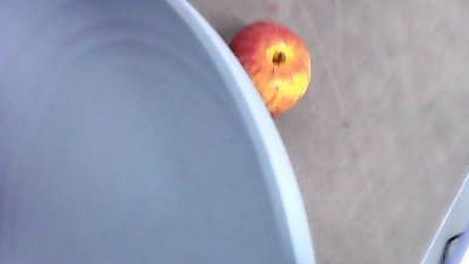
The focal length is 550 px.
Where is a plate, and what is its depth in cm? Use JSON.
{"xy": [118, 206], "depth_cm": 19.0}
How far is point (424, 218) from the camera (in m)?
0.520
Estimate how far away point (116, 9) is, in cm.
16.8
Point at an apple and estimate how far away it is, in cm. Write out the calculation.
Position in the image: (272, 54)
Opposite edges: (254, 23), (299, 98)
Apparent size = sqrt((299 - 254)**2 + (98 - 23)**2) = 87 px
Physical size ~ 6.8 cm
Depth = focal length * physical size / apparent size = 550 * 6.8 / 87 = 43.0 cm
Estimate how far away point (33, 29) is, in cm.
19.0
